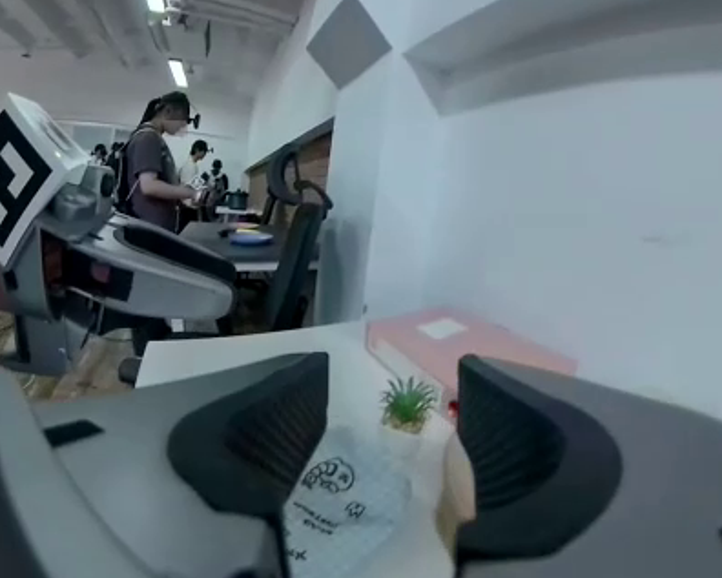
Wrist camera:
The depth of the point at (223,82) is 3683 mm.
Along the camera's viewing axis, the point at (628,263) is 356 mm out.
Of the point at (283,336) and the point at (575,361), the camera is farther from the point at (283,336).
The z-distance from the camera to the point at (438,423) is 380 mm.
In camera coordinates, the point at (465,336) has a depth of 514 mm.
